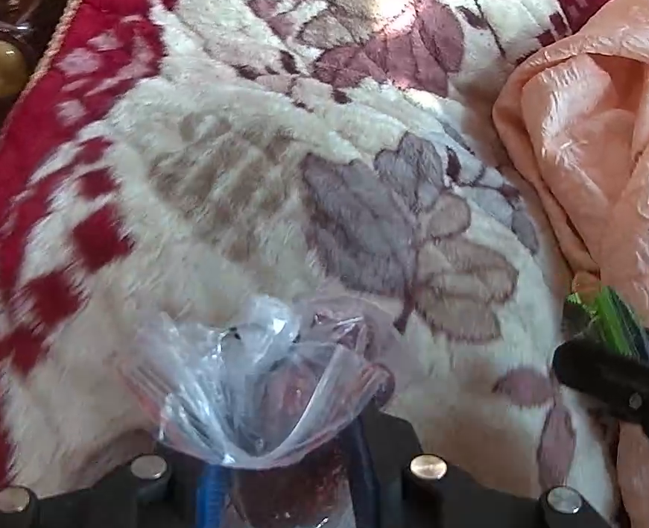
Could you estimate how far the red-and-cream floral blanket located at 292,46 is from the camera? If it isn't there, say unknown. about 30.0 centimeters
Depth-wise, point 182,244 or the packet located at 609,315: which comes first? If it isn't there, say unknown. the packet located at 609,315
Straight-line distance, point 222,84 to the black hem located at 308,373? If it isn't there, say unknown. unknown
